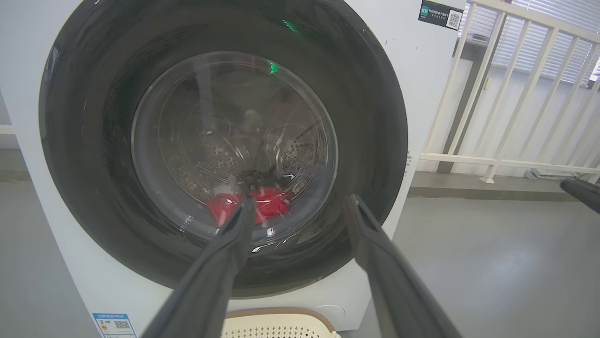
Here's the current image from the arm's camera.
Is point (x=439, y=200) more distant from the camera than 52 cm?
yes

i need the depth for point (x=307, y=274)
Around 37.6 cm.

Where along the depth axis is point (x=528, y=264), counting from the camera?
Estimated at 83.7 cm.

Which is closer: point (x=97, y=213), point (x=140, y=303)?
Point (x=97, y=213) is the nearer one.

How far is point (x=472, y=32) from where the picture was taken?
About 116.7 cm from the camera.

